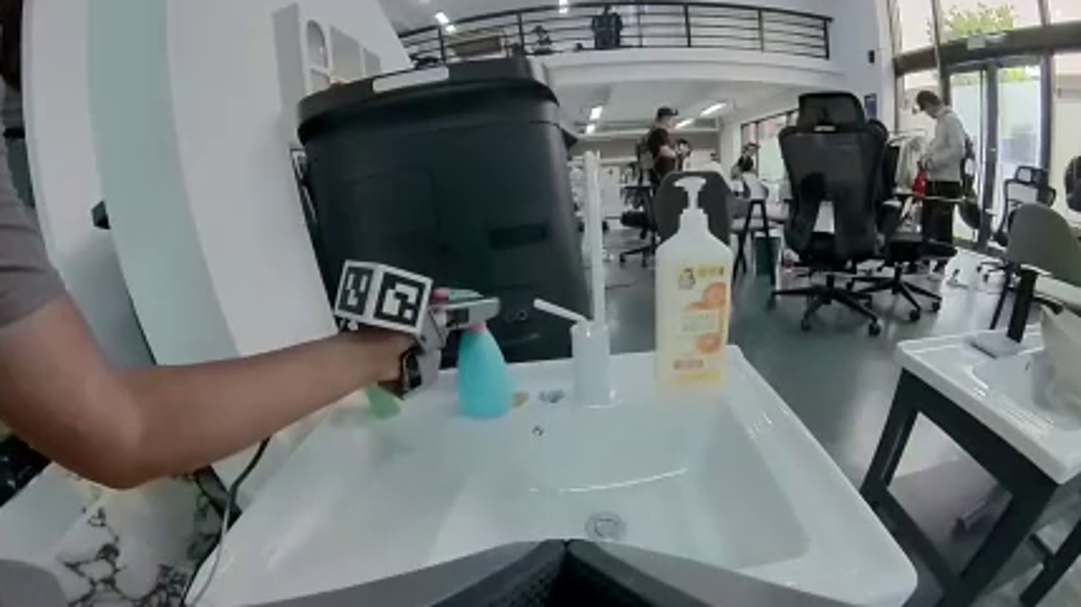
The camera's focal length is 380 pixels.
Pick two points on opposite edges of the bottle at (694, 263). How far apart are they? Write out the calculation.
Actual size ≈ 29.6 cm
Opposite edges: (694, 177), (694, 386)
Size in the image = 386 - 177 = 209 px
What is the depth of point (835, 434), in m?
1.162
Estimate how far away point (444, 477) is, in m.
0.514
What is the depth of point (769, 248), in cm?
268.0
